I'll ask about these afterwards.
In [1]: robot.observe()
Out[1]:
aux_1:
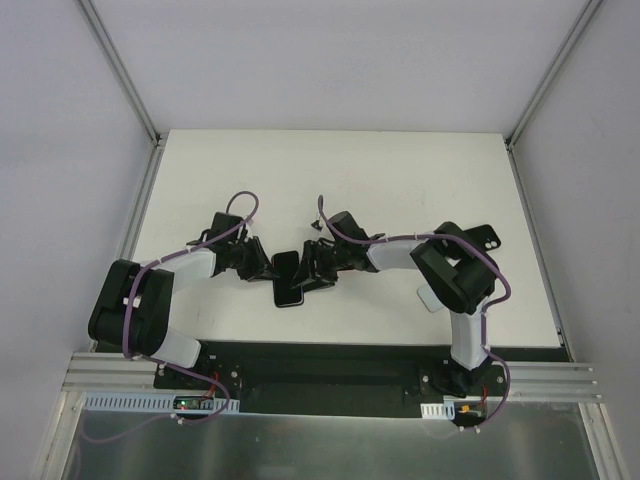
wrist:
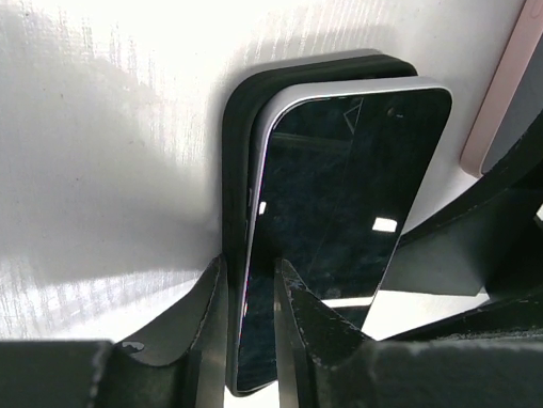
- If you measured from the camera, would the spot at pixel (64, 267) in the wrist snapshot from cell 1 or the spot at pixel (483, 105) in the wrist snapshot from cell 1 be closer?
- the spot at pixel (64, 267) in the wrist snapshot from cell 1
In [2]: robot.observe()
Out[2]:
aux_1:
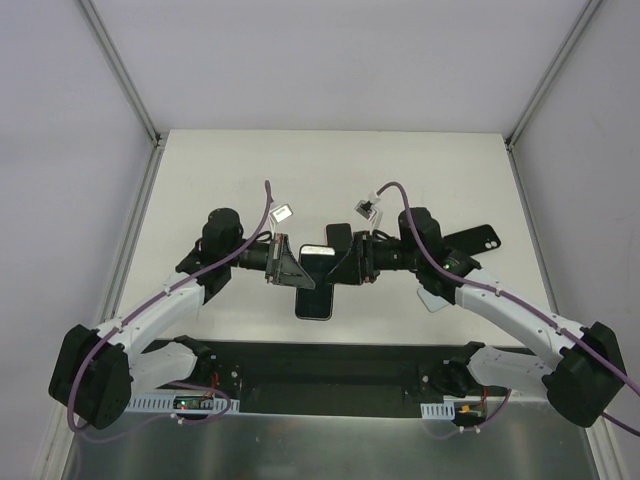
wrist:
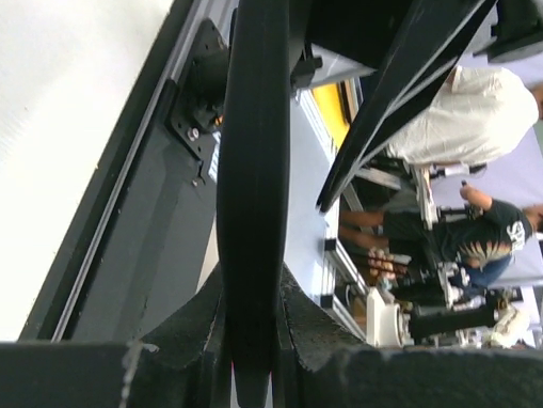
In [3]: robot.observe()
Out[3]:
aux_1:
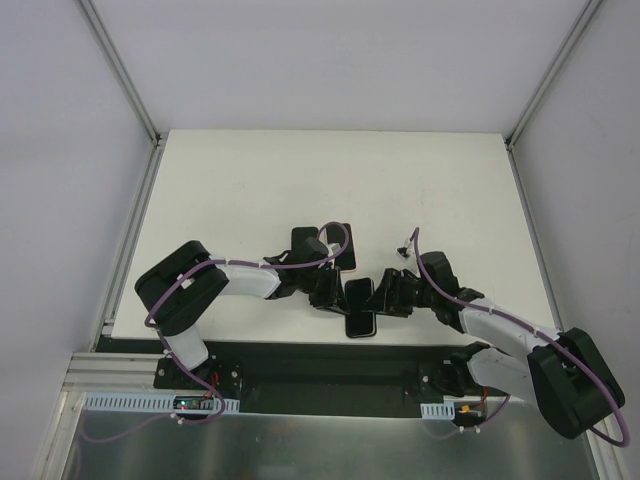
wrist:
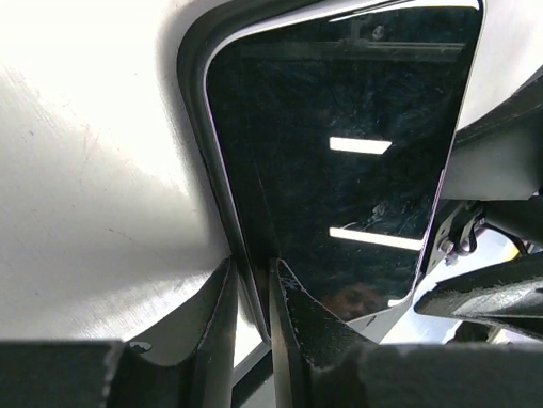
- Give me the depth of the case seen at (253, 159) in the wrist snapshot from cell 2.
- 3 inches
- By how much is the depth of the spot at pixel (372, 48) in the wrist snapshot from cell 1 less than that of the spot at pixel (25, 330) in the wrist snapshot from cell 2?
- 5 inches
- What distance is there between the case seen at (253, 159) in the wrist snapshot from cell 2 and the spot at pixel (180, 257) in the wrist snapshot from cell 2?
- 15 inches
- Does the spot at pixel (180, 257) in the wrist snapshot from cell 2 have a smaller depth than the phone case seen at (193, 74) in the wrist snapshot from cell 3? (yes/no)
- no
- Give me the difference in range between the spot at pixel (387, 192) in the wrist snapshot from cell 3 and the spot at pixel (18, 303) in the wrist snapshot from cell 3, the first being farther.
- 2 inches
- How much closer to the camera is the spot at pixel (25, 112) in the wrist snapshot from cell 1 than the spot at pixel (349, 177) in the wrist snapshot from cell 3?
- 2 inches
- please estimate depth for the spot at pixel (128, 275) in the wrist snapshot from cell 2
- 14 inches
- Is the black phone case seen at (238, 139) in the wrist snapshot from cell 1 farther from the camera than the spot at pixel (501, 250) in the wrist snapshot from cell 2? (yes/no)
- no
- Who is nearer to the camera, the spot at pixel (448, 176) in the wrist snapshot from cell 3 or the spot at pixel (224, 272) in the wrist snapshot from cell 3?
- the spot at pixel (224, 272) in the wrist snapshot from cell 3
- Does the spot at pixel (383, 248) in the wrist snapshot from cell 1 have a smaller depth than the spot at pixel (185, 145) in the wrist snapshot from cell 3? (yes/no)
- no
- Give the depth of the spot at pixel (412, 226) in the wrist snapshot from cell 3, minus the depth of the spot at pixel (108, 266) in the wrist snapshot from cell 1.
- 2 inches
